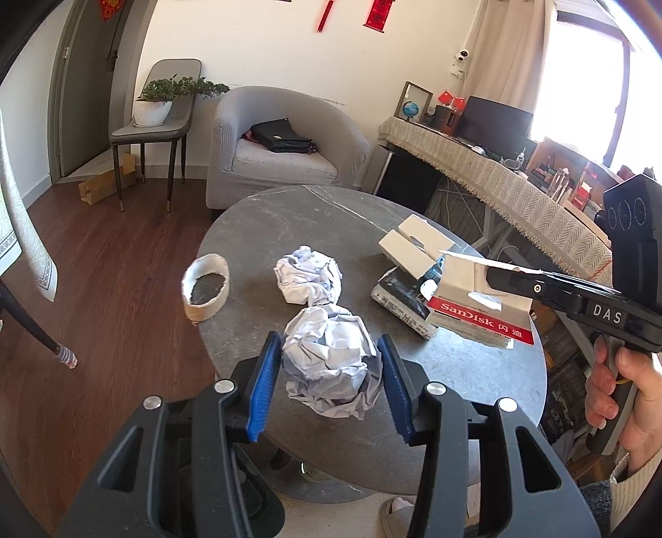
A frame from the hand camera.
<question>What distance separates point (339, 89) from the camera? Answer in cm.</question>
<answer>131.1 cm.</answer>
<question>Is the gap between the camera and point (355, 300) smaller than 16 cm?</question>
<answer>No.</answer>
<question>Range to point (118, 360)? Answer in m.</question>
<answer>0.520 m.</answer>
